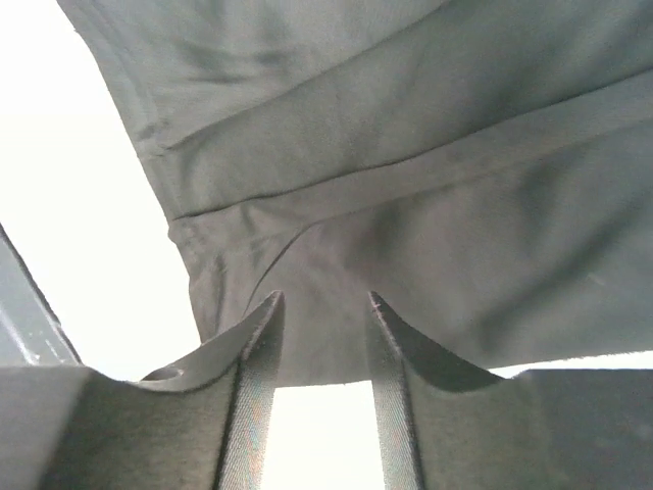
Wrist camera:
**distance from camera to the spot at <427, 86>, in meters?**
~0.146m.

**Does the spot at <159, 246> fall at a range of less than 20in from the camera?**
Yes.

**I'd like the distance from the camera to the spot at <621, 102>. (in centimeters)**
~12.7cm.

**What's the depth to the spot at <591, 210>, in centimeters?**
~14.1cm.

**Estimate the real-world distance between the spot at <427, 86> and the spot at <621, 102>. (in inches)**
~2.5in.

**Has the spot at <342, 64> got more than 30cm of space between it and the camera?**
No.

